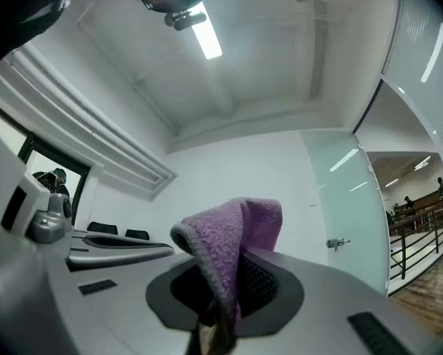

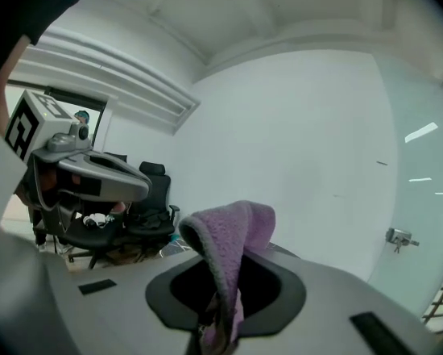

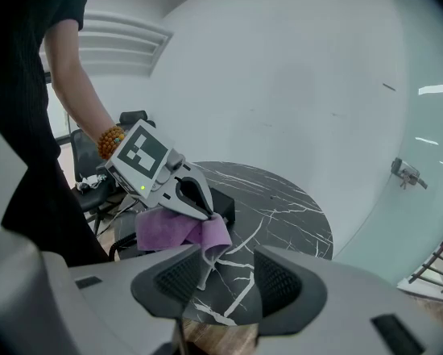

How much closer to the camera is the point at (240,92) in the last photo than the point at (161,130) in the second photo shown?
0.95 metres
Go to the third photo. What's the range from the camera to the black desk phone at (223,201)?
0.27 metres
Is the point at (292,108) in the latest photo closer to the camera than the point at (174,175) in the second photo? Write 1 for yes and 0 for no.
1
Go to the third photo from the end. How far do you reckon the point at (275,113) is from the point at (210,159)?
1.39 metres
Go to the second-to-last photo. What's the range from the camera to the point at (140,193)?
0.12 metres
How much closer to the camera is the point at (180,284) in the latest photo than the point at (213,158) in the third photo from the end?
1.72 metres
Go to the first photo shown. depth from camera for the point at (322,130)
1.36 metres
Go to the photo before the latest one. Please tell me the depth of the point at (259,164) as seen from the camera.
0.92 metres
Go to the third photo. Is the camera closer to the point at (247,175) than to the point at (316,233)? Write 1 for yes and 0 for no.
0
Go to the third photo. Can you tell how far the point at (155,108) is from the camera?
1.40 metres
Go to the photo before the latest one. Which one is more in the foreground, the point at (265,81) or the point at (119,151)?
the point at (265,81)
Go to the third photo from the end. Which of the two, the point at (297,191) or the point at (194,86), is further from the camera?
the point at (194,86)
